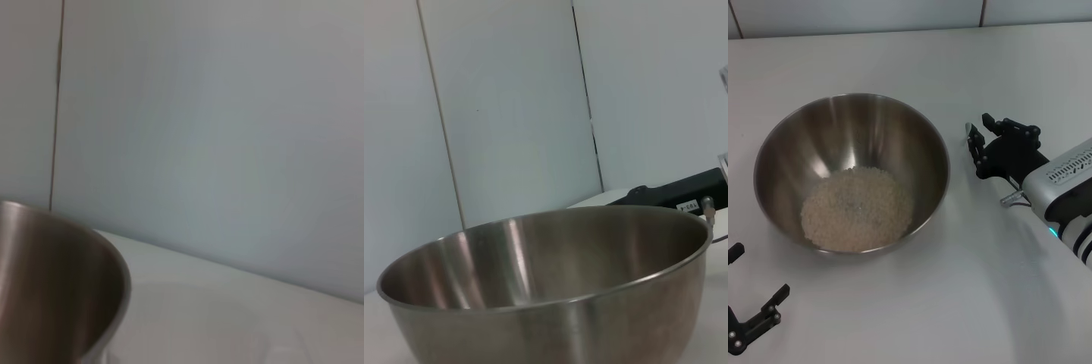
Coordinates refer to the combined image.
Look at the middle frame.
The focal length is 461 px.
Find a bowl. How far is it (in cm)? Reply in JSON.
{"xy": [548, 304], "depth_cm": 19.9}
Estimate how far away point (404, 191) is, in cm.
61.9
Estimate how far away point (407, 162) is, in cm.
62.2
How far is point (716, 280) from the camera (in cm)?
41.2
